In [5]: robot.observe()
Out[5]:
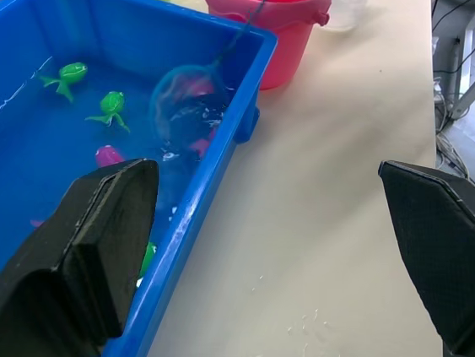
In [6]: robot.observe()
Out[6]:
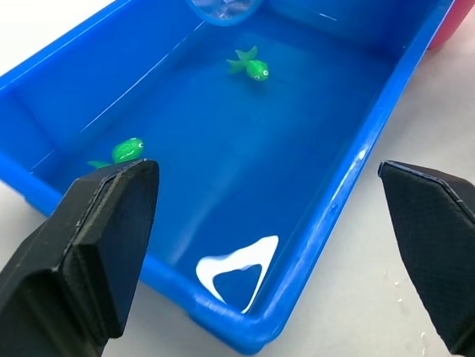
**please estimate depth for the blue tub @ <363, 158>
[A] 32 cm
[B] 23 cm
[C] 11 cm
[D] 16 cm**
[D]

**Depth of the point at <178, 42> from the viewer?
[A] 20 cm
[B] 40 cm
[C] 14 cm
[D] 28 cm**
[D]

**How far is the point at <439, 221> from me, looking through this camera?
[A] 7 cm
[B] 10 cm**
[A]

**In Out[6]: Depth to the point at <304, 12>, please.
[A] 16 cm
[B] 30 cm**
[B]

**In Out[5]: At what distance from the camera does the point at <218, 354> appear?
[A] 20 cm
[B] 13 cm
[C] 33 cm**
[A]

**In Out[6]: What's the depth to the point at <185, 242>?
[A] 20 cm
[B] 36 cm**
[A]

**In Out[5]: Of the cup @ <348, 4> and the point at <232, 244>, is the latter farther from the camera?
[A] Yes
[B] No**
[B]

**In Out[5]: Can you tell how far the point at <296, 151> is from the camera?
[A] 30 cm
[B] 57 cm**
[A]

